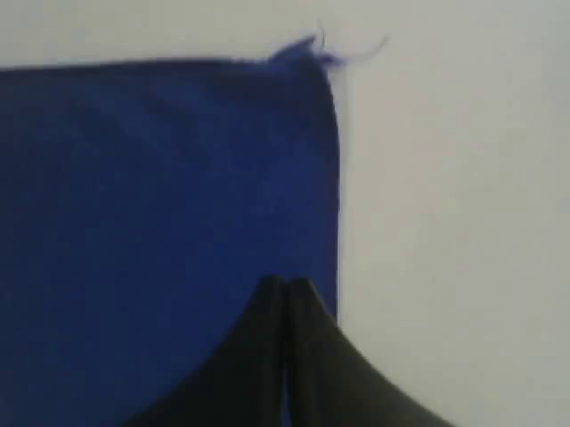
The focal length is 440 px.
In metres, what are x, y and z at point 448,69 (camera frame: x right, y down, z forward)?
(0.075, -0.058, 0.202)

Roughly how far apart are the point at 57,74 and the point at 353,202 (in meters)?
0.15

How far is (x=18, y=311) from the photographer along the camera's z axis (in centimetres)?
21.5

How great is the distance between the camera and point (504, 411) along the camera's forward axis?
202 mm

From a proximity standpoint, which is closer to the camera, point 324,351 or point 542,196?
point 324,351

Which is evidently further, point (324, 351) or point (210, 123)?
point (210, 123)

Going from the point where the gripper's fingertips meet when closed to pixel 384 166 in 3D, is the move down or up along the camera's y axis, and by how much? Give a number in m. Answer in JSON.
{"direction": "up", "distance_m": 0.046}

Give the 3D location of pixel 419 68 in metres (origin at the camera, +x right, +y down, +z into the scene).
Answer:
(0.063, -0.059, 0.203)

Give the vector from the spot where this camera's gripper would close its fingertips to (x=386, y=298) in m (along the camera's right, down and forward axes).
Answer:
(0.049, 0.016, 0.085)

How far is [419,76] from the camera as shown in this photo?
0.20m

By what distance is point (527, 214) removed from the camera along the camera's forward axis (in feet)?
0.66

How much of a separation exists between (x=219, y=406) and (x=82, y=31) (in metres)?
0.21

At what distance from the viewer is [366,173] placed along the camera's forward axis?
0.20 m

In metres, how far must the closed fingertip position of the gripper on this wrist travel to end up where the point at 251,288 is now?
0.09

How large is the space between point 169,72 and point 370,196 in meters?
0.11

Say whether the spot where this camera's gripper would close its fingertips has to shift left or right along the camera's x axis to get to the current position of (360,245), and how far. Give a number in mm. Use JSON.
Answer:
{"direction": "right", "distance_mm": 36}

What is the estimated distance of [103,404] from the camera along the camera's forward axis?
214 mm

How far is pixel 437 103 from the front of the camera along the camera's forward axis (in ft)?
0.67

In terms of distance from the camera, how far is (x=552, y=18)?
0.653 ft

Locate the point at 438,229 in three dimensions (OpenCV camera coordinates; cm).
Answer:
(7.1, 1.5, 20.3)

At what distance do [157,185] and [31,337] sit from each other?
0.315 feet

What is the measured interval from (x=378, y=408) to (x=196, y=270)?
15.7 centimetres

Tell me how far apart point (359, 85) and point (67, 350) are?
0.19 metres

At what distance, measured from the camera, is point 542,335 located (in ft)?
0.66
